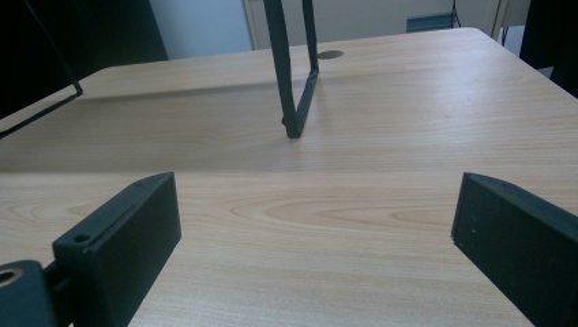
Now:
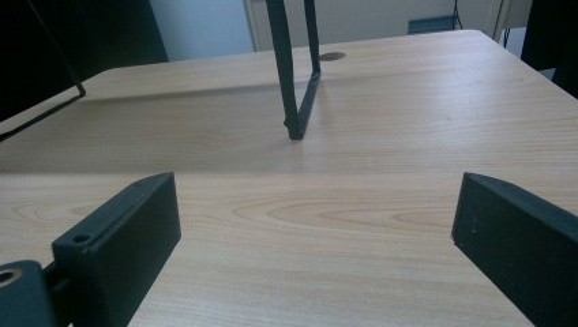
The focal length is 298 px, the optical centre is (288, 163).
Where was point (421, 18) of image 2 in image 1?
[420, 16]
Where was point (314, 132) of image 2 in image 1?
[311, 131]
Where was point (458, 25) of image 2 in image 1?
[457, 23]
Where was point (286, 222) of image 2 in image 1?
[284, 221]
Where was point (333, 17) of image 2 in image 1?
[331, 15]
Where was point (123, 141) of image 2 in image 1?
[120, 139]
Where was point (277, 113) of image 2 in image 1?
[275, 112]
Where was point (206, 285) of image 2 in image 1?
[203, 284]
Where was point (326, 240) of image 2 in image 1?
[324, 239]
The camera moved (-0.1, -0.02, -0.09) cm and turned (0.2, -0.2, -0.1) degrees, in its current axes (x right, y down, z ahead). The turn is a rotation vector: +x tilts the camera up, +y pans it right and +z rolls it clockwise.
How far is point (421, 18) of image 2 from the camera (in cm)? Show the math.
Same point in image 1: (420, 16)
Lens distortion: small
Corrected for the turn = (420, 16) rotated by (-0.2, 0.2, 0.1) degrees = (421, 17)
Disparity in y = 17 - 18 = -1 px, too small to triangulate
Depth ≈ 143.1 cm
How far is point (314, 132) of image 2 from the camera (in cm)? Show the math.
Same point in image 1: (311, 131)
Lens distortion: small
Corrected for the turn = (311, 131) rotated by (-0.2, 0.2, 0.1) degrees = (312, 132)
Disparity in x = 312 - 314 = -2 px, too small to triangulate
Depth ≈ 32.7 cm
